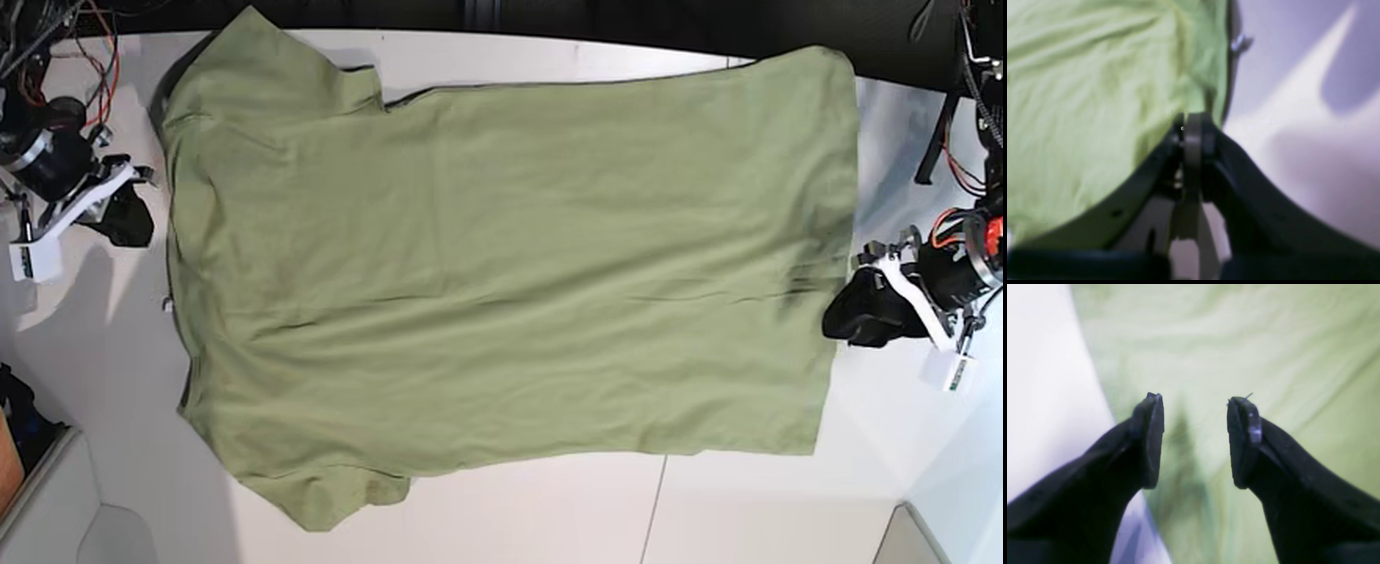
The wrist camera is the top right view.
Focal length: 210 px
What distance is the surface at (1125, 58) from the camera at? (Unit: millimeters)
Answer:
206 mm
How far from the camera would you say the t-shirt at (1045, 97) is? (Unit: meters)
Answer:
0.230 m
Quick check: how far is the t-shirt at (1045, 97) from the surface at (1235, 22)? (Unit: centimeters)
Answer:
20.8 cm
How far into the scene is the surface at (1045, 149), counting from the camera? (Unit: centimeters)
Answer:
22.3 cm
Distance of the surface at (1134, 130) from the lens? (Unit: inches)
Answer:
7.6 in
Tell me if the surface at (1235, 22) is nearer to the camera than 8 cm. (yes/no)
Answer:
No
